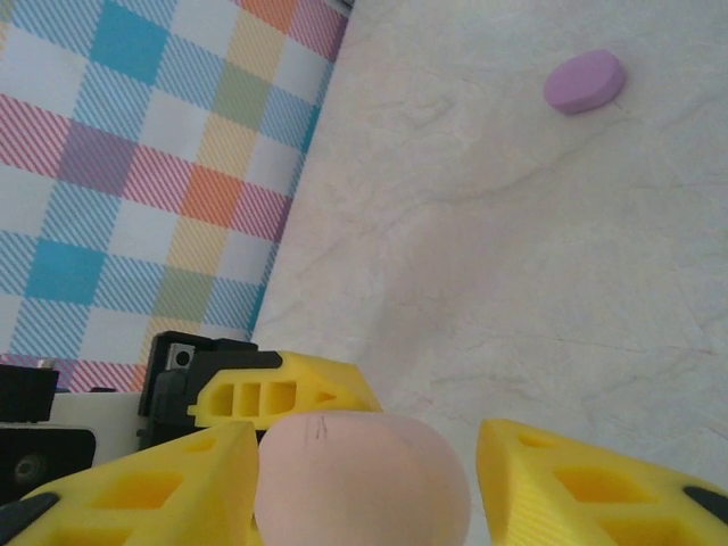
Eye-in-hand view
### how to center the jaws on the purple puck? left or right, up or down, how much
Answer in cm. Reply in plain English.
For the TCP to aim directly at the purple puck, the required in-plane correction is 17.9 centimeters right and 5.5 centimeters up.

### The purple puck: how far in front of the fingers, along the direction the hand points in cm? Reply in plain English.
The forward offset of the purple puck from the gripper's fingertips along the approach axis is 32.3 centimeters.

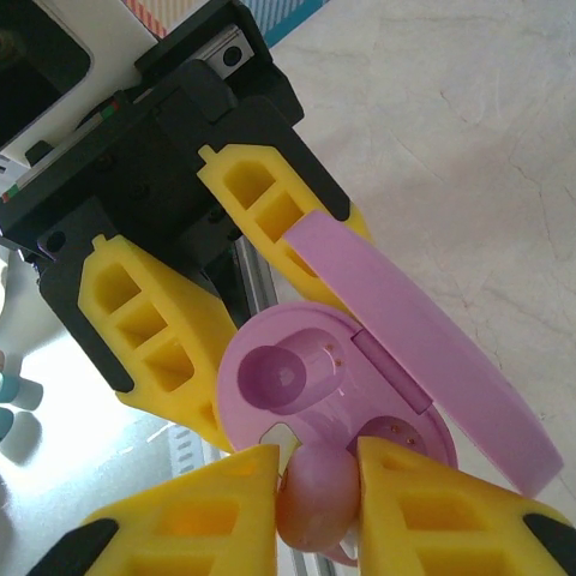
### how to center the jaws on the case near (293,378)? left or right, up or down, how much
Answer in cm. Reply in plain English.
For the TCP to aim directly at the case, the required in-plane correction is 0.5 centimeters left and 0.6 centimeters up.

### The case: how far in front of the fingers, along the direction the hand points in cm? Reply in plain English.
The forward offset of the case from the gripper's fingertips along the approach axis is 2.1 centimeters.

